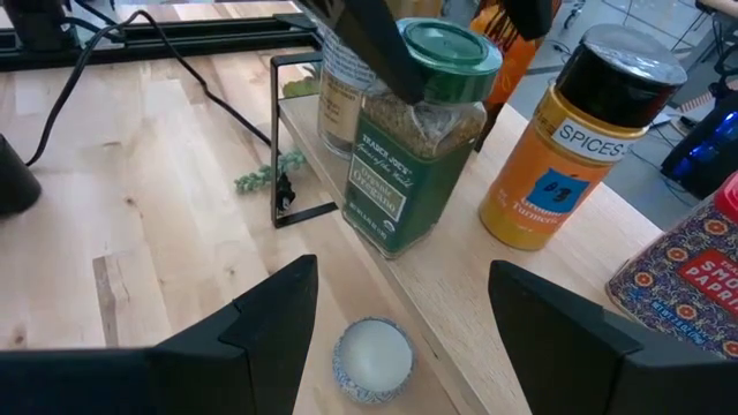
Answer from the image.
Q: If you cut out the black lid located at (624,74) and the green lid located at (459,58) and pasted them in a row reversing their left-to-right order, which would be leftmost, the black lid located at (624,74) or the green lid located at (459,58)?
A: The black lid.
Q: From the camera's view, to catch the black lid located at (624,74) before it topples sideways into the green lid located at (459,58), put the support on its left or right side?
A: Left.
